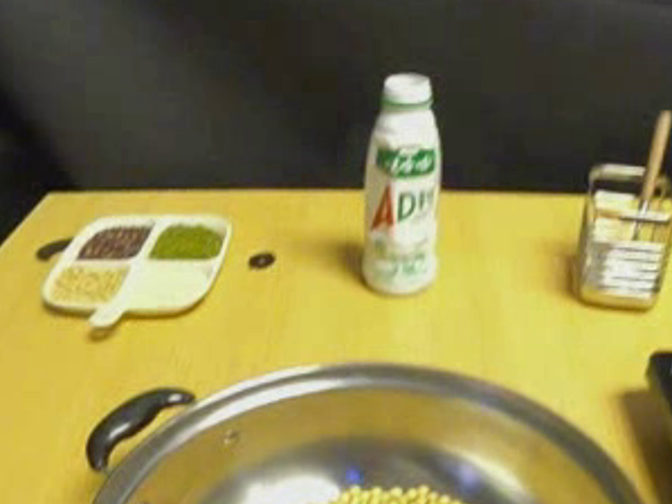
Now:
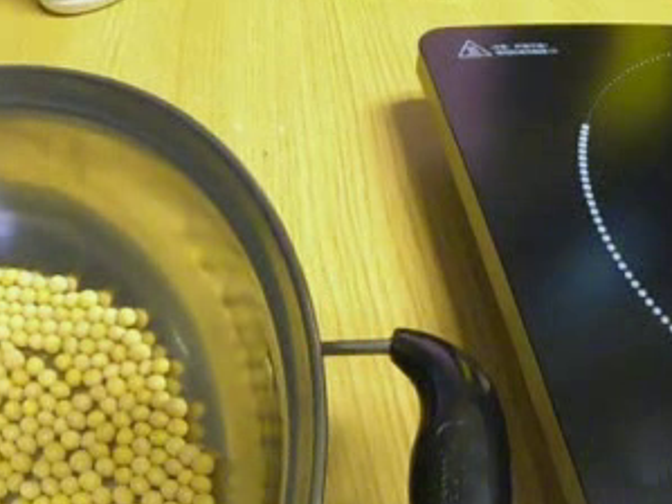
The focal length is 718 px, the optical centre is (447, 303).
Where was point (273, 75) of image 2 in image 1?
[545, 364]
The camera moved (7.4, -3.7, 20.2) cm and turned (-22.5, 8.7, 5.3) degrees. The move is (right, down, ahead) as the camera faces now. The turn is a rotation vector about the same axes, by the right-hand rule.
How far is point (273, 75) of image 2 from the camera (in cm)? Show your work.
In image 1: (545, 364)
Lens distortion: too large to triangulate
Depth: about 33.4 cm
